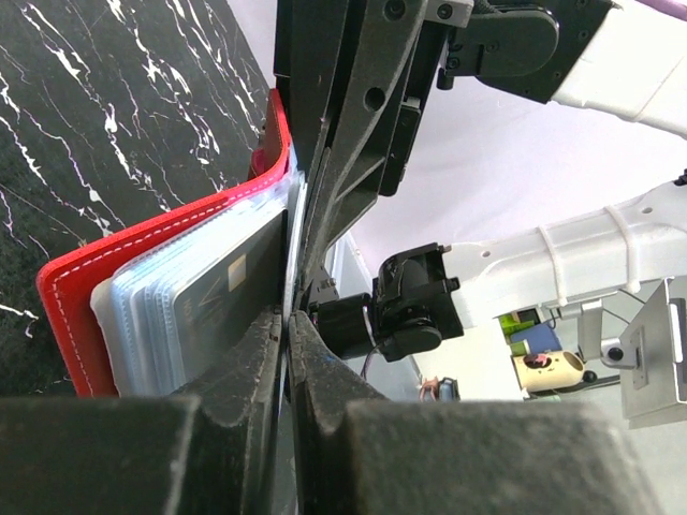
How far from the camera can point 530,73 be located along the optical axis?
270 mm

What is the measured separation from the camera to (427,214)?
72.8cm

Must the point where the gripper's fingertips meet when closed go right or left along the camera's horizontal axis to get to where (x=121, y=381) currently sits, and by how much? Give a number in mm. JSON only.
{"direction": "left", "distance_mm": 42}

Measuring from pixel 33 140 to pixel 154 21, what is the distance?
193mm

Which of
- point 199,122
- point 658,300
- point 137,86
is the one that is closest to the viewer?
point 137,86

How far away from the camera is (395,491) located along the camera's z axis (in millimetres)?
30

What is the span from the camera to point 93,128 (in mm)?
253

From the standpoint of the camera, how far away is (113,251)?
0.374 ft

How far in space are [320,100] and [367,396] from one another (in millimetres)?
138

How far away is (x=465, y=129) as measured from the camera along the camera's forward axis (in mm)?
641

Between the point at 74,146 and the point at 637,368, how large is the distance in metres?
0.95

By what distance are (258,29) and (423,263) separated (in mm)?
357

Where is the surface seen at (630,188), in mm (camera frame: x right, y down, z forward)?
(393, -95, 682)

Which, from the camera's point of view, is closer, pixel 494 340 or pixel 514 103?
pixel 514 103

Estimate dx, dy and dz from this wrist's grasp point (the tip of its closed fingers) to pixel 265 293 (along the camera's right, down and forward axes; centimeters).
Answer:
(-0.8, -0.6, 1.5)

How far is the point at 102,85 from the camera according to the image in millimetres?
271

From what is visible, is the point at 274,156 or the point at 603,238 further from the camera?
the point at 603,238

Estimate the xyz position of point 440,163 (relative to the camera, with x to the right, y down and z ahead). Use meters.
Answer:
(0.135, -0.132, 0.675)

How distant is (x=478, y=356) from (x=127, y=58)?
2837 millimetres

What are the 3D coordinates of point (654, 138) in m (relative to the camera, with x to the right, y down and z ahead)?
(0.395, -0.152, 0.638)

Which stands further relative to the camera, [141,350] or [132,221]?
[132,221]

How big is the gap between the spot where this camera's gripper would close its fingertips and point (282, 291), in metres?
0.02

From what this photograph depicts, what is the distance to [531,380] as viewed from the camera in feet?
9.28

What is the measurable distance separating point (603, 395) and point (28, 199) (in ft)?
10.34

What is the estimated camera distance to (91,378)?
0.395 ft

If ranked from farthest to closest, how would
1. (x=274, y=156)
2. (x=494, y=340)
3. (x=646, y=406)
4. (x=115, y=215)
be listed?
(x=494, y=340) > (x=646, y=406) > (x=115, y=215) > (x=274, y=156)

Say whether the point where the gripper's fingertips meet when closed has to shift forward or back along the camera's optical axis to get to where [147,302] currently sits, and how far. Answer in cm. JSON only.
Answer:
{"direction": "back", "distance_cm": 3.7}
